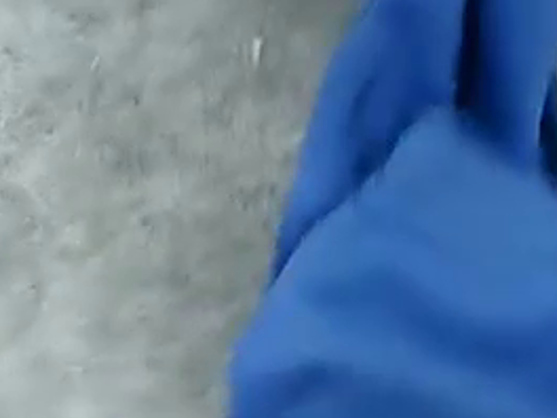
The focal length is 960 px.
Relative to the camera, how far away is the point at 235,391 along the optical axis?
8.06 inches

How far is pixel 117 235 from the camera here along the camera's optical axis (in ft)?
0.66

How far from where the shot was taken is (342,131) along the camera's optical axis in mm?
196

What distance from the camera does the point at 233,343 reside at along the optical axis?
208 millimetres

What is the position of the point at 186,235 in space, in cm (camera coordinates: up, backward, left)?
(-0.5, -20.2, 1.9)

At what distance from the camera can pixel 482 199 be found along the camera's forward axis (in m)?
0.19

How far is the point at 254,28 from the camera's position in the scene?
0.638 ft

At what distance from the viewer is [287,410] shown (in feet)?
0.67

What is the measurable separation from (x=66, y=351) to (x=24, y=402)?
1.6 cm

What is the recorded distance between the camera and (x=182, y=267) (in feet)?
0.67

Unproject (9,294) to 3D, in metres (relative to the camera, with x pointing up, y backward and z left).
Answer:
(-0.018, -0.200, 0.057)

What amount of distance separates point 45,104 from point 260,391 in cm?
7.5

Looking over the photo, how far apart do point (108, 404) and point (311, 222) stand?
0.06 m

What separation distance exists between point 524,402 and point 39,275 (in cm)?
10.7

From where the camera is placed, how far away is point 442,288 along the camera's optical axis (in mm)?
199

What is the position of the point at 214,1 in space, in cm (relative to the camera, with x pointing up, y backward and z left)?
(4.0, -19.2, 1.3)

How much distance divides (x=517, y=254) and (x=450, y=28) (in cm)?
4.6

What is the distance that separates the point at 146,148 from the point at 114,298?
0.03 m
